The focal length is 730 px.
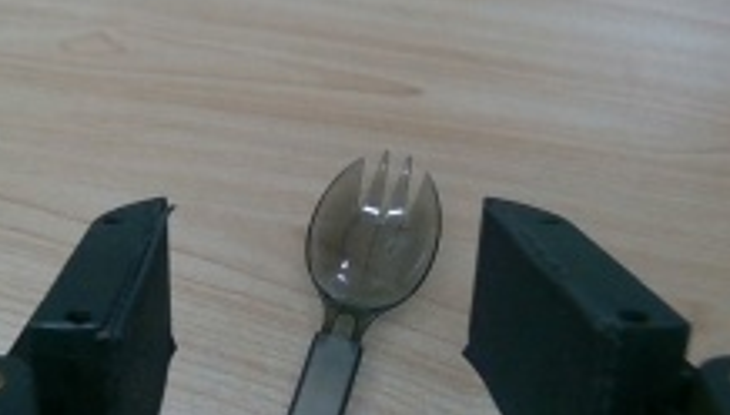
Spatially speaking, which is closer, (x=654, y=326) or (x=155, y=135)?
(x=654, y=326)

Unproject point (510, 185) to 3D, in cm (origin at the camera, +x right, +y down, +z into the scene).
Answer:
(3.7, -0.6, 19.8)

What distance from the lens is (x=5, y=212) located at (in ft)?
0.579

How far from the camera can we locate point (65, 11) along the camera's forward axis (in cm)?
22.4

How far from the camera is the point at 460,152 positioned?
0.203 meters

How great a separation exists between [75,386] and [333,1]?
18.9cm

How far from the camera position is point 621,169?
0.204 meters

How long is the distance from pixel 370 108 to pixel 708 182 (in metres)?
0.091

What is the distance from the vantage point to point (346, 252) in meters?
0.169

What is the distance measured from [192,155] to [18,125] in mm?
52

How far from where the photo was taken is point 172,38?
220 millimetres

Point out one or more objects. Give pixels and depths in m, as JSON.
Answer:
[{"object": "dark translucent spork", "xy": [370, 245], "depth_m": 0.170}]

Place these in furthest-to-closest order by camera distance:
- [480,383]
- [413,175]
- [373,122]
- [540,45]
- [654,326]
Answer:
[540,45], [373,122], [413,175], [480,383], [654,326]

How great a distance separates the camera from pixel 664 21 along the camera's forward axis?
24.3 centimetres

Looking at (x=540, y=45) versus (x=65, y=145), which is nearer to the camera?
(x=65, y=145)

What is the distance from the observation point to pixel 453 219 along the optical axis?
18.9cm

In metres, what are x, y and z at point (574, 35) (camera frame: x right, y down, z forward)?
(0.063, -0.053, 0.236)

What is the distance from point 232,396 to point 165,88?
0.319 feet
